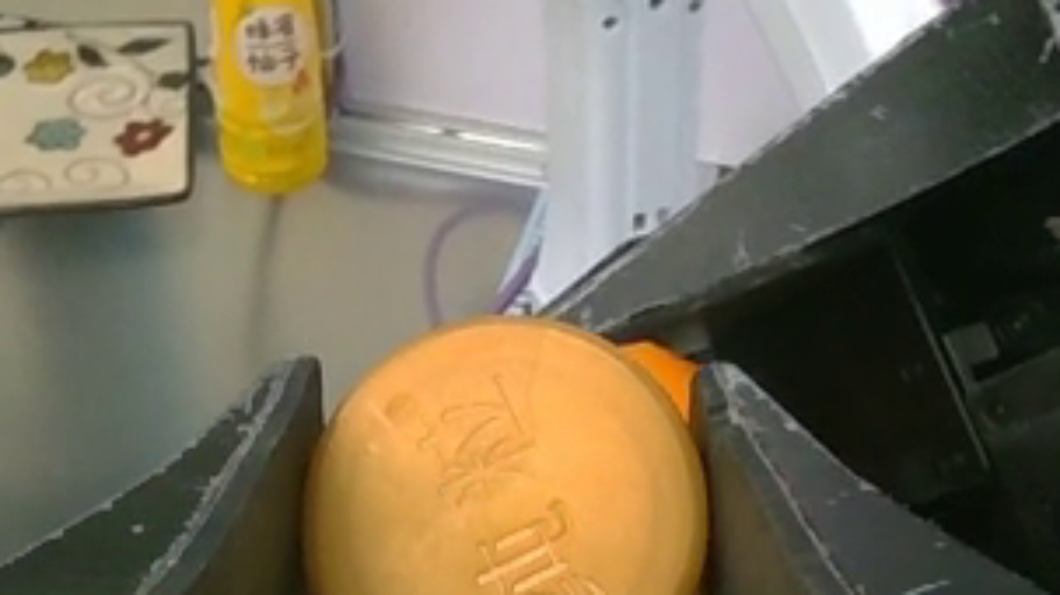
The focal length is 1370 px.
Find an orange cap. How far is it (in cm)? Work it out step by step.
Location: (505, 523)
Opposite edges: (306, 539), (704, 539)
Span in the image = 704 - 306 = 398 px
True span ≈ 3.6 cm
Depth = focal length · true span / span in the image = 1370 · 3.6 / 398 = 12.4 cm
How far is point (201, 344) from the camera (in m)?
0.773
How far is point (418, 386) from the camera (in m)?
0.128
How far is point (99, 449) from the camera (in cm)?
71.3
